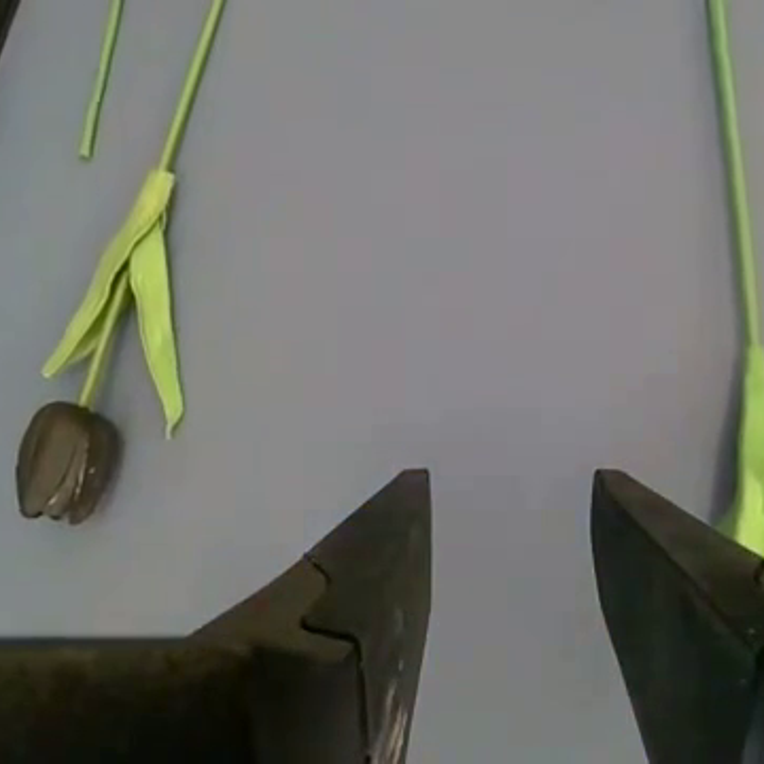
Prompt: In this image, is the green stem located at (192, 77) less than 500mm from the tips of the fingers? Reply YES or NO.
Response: YES

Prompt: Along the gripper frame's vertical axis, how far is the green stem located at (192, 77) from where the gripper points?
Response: up 78mm

